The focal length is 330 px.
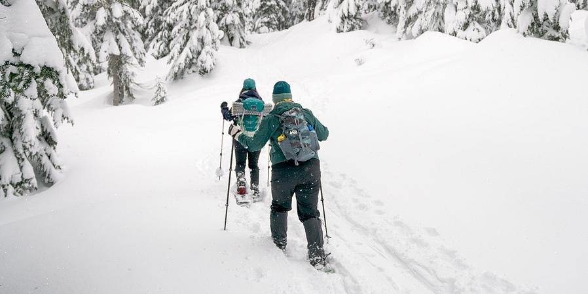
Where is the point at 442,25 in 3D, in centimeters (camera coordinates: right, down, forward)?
(817, -669, 1834)

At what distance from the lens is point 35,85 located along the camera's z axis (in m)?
4.42

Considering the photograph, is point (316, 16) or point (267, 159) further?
point (316, 16)

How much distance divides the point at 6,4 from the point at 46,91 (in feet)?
4.34

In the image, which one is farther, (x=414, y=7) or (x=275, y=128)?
(x=414, y=7)

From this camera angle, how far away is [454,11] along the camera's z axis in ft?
56.3

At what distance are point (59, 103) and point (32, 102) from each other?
26.6 inches

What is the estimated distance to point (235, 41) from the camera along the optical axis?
2748 centimetres

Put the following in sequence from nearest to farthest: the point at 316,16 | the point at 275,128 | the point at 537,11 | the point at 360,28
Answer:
the point at 275,128
the point at 537,11
the point at 360,28
the point at 316,16

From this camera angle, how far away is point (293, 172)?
3.97 metres

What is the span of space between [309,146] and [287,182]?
0.52 m

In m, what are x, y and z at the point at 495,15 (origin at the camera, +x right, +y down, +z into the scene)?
(9.80, -6.39, 16.20)

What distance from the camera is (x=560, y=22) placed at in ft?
31.7

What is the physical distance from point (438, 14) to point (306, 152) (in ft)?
58.8

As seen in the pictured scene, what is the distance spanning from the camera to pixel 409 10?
1967cm

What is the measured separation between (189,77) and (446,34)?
47.4 ft

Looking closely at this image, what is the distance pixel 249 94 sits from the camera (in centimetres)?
605

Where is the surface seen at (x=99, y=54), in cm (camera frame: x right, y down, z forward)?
(-939, -445, 1611)

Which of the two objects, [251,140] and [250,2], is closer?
[251,140]

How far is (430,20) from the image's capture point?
60.4 ft

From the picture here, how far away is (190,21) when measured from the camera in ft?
63.4

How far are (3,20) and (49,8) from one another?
3.35 metres

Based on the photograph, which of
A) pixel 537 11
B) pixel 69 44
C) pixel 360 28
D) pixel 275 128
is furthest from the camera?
pixel 360 28
